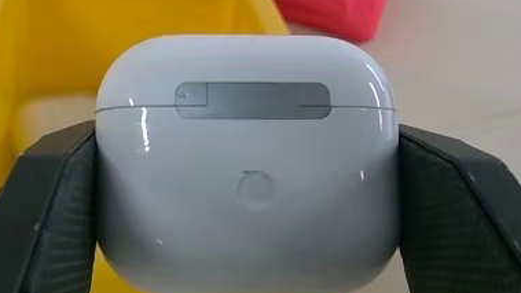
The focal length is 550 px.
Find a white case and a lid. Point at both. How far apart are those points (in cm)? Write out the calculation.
White case: pixel (248, 146), depth: about 8.6 cm
Lid: pixel (275, 77), depth: about 8.6 cm
Offset in the image plane: about 1.2 cm
Depth offset = 8.6 - 8.6 = 0.0 cm
Distance = sqrt(offset in the image plane^2 + depth offset^2) = sqrt(1.2^2 + 0.0^2) = 1.2 cm
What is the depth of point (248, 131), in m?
0.09
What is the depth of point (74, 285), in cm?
7.5
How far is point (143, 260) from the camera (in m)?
0.09
